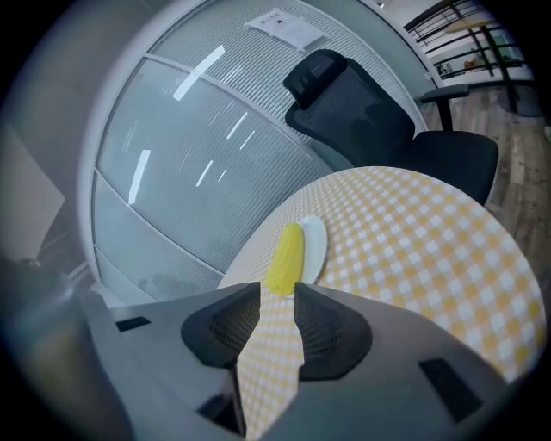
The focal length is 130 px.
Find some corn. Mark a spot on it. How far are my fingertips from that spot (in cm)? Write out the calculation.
Where the fingertips would meet: pixel (267, 281), depth ≈ 10.7 cm
Corn: pixel (286, 269), depth ≈ 20.7 cm
Forward = object depth − fingertip depth = 20.7 − 10.7 = 10.0 cm
Right of the fingertips ≈ 2.4 cm
Down from the fingertips ≈ 2.9 cm
Distance = √(forward² + right² + down²) = √(10.0² + 2.4² + 2.9²) = 10.7 cm
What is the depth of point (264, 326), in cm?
21.1
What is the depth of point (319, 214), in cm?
29.9
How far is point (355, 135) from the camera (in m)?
0.51
